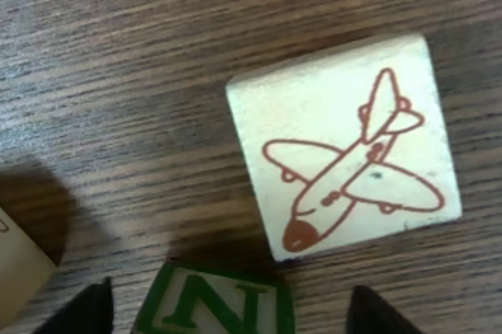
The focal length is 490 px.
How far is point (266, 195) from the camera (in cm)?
7.7
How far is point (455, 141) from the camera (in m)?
0.103
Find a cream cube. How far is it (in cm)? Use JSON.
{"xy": [336, 112], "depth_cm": 7.4}
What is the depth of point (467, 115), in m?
0.102
